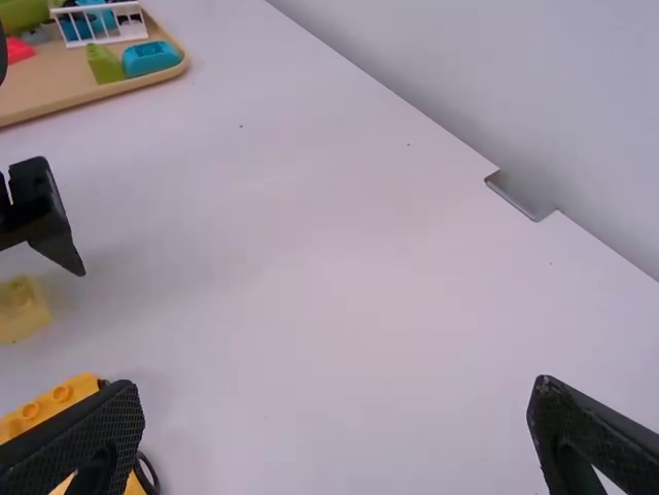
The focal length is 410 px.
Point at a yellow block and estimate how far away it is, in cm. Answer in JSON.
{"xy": [21, 310], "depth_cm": 26.1}
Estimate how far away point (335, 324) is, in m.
0.287
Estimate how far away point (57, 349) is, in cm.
26.6
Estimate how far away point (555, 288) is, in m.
0.315
